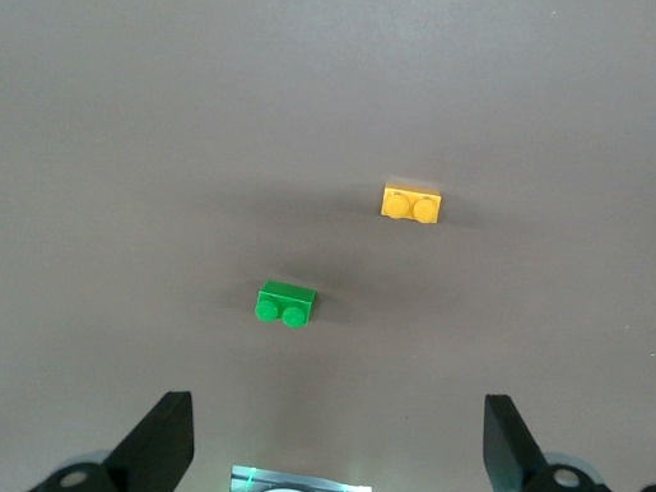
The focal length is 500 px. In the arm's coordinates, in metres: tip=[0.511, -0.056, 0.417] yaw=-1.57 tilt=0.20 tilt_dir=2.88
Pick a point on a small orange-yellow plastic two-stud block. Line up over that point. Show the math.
Small orange-yellow plastic two-stud block: at (403, 203)
Spot straight below the gripper: (381, 170)
Gap right in the picture ≈ 0.025 m
Gap up in the picture ≈ -0.029 m
Picture right, in the arm's axes = (cos(yaw), sin(yaw)) = (cos(-1.57), sin(-1.57)) = (0.001, -1.000)
Picture up, in the arm's axes = (-sin(yaw), cos(yaw)) = (1.000, 0.001)
Move = gap right · picture right + gap up · picture up = 0.025 · (0.001, -1.000) + (-0.029) · (1.000, 0.001) = (-0.029, -0.025) m
Goal = tip + move = (0.511, -0.056) + (-0.029, -0.025) = (0.482, -0.081) m
Length of the move = √((-0.029)² + (-0.025)²) = 0.038 m
Lined up to begin with (within 0.02 m)? 0.038 ≥ 0.02, so no
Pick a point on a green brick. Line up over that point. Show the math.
Green brick: at (282, 301)
Spot straight below the gripper: (381, 170)
Gap right in the picture ≈ -0.118 m
Gap up in the picture ≈ -0.148 m
Picture right, in the arm's axes = (cos(yaw), sin(yaw)) = (cos(-1.57), sin(-1.57)) = (0.001, -1.000)
Picture up, in the arm's axes = (-sin(yaw), cos(yaw)) = (1.000, 0.001)
Move = gap right · picture right + gap up · picture up = -0.118 · (0.001, -1.000) + (-0.148) · (1.000, 0.001) = (-0.148, 0.118) m
Goal = tip + move = (0.511, -0.056) + (-0.148, 0.118) = (0.363, 0.062) m
Length of the move = √((-0.148)² + 0.118²) = 0.189 m
Lined up to begin with (within 0.02 m)? 0.189 ≥ 0.02, so no
